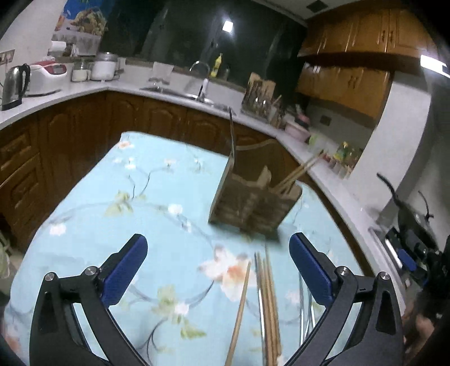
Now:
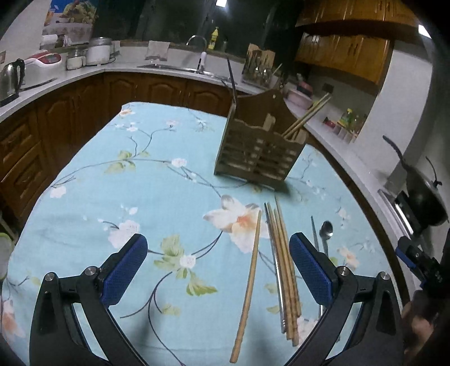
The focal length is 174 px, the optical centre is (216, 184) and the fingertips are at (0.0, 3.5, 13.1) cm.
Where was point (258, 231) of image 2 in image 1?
[246, 281]
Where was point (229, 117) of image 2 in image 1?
[226, 171]
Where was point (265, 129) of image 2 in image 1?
[260, 185]
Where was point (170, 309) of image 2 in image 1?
[165, 349]
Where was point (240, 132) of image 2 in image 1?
[236, 188]
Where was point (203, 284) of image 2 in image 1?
[194, 328]
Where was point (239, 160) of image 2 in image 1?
[233, 212]
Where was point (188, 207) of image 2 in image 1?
[183, 257]
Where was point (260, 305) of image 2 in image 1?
[244, 346]
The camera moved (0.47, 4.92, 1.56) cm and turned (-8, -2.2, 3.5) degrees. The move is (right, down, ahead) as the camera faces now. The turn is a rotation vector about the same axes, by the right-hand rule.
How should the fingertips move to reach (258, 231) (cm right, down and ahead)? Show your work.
In image 1: (246, 281)
Lens distortion: too large to triangulate
Depth by eye ≈ 25.7 cm
Right of the camera ≈ 6.5 cm
Down from the camera ≈ 7.3 cm
From the fingertips = (right, down, depth) − fingertips = (6.5, 7.3, 25.7) − (0.0, 3.5, 13.1) = (6.5, 3.8, 12.6) cm
Would closing now pinch that exact spot? no
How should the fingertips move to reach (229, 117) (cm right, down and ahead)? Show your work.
In image 1: (226, 171)
Lens distortion: too large to triangulate
Depth by eye ≈ 26.6 cm
Right of the camera ≈ 2.1 cm
Down from the camera ≈ -10.8 cm
From the fingertips = (right, down, depth) − fingertips = (2.1, -10.8, 26.6) − (0.0, 3.5, 13.1) = (2.1, -14.3, 13.5) cm
Would closing now pinch that exact spot? no
